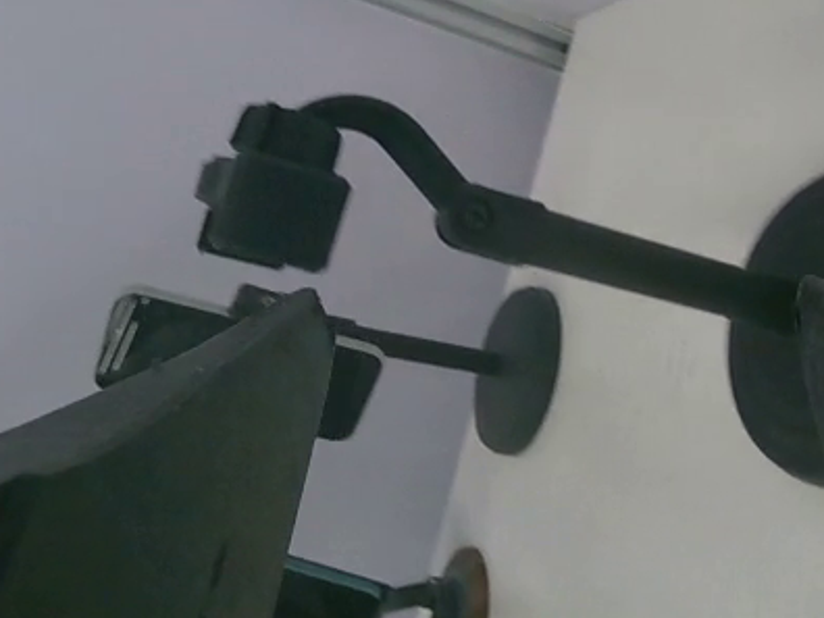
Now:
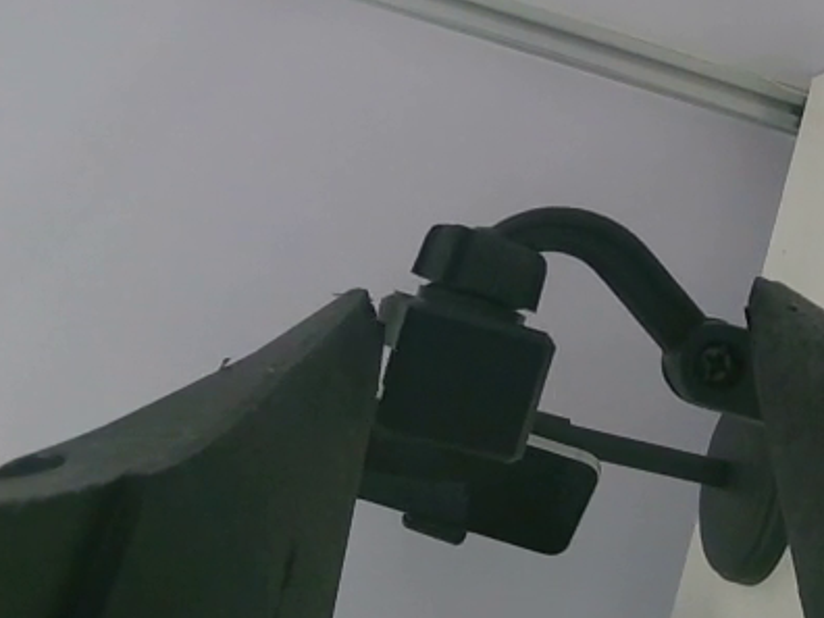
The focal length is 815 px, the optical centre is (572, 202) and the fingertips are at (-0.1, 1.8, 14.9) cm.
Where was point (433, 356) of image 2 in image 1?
[258, 190]
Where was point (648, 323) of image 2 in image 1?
[422, 186]
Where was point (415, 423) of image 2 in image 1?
[246, 237]
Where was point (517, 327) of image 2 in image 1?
[320, 172]
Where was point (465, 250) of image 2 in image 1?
[275, 124]
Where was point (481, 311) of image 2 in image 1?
[290, 162]
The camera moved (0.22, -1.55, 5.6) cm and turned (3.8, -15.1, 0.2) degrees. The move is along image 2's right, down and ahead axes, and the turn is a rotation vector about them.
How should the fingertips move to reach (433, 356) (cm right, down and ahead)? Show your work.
Same point in image 1: (258, 190)
Lens distortion: small
Corrected for the turn = (258, 190) rotated by (-3.8, 15.1, -0.2) degrees = (487, 244)
Disparity in y = 244 - 356 = -112 px
Pixels from centre = 244 - 202 = 42 px
Depth = (focal length · move down - pixels from centre · move ahead) / disparity = (815 · (-1.55) - 42 · 5.6) / (-112) = (-1263.25 - 235.2) / (-112) = -1498.45 / (-112) = 13.4 cm
Right of the camera = (x - centre x) · depth / focal length = (433 - 572) · 13.4 / 815 = -2.3 cm
Down from the camera = (y - centre y) · depth / focal length = (356 - 202) · 13.4 / 815 = 2.5 cm
Offset = (right, down, depth) - fingertips = (-2.3, 2.5, 13.4) - (-0.1, 1.8, 14.9) = (-2.2, 0.7, -1.5) cm
Is that point where the fingertips would close? maybe
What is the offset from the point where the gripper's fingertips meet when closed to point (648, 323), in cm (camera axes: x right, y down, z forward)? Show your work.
Same point in image 1: (422, 186)
Lens distortion: small
Corrected for the turn = (422, 186) rotated by (-3.8, 15.1, -0.2) degrees = (639, 240)
Disparity in y = 240 - 323 = -83 px
Pixels from centre = 240 - 202 = 38 px
Depth = (focal length · move down - pixels from centre · move ahead) / disparity = (815 · (-1.55) - 38 · 5.6) / (-83) = (-1263.25 - 212.8) / (-83) = -1476.05 / (-83) = 17.8 cm
Right of the camera = (x - centre x) · depth / focal length = (648 - 572) · 17.8 / 815 = 1.7 cm
Down from the camera = (y - centre y) · depth / focal length = (323 - 202) · 17.8 / 815 = 2.6 cm
Offset = (right, down, depth) - fingertips = (1.7, 2.6, 17.8) - (-0.1, 1.8, 14.9) = (1.8, 0.8, 2.9) cm
Is that point where the fingertips would close? no
